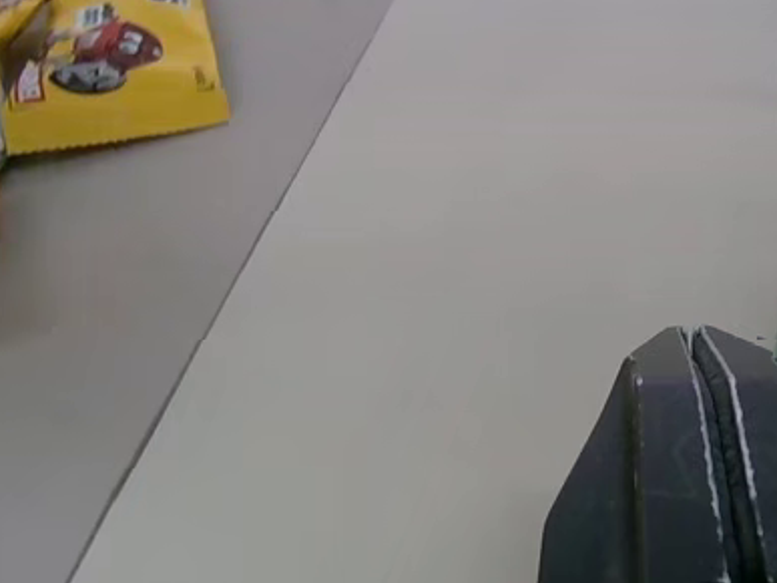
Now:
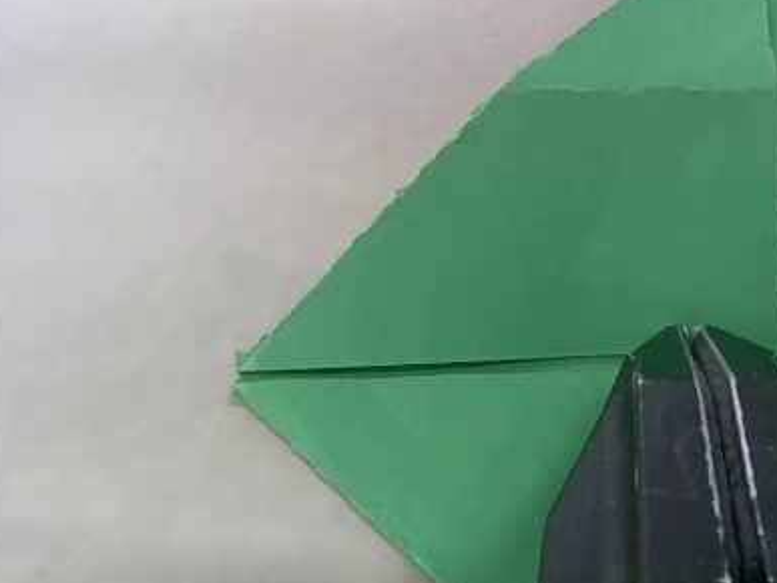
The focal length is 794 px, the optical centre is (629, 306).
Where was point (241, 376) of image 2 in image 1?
out of view
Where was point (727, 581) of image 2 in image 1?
on the gripper
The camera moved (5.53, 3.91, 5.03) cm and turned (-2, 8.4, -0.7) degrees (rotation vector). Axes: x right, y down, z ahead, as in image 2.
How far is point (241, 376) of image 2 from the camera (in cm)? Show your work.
Match in image 1: out of view, so can't triangulate
Depth ≈ 10.0 cm
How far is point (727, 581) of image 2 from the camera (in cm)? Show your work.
Match in image 1: it moves with the camera, so can't triangulate
Depth ≈ 5.8 cm
